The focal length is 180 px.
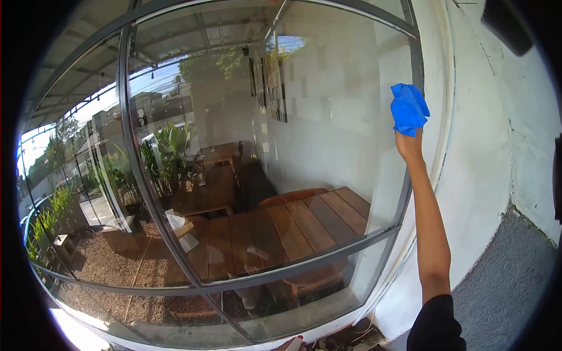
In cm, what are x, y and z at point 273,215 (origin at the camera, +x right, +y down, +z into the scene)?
(-9.1, 18.2, 86.4)

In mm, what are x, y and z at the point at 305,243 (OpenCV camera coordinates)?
(51, 260, 680)

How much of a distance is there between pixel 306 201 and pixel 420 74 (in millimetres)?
788

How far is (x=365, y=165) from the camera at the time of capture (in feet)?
2.91

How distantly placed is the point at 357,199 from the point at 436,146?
56.2 cm

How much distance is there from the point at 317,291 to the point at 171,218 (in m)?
1.16

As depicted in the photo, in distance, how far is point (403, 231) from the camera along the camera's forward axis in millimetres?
522

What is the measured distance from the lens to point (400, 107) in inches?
10.82

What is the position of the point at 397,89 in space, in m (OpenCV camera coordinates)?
(0.210, -0.176, 0.281)

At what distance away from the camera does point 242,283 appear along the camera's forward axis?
1.240 feet

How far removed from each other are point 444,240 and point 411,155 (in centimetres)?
18.8

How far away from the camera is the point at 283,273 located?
0.40 metres

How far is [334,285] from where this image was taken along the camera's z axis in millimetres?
1211

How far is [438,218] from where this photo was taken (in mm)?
258

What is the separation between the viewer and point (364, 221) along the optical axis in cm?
77.5

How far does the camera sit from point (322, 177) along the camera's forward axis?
4.501 feet

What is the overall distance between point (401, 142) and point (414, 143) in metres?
0.03
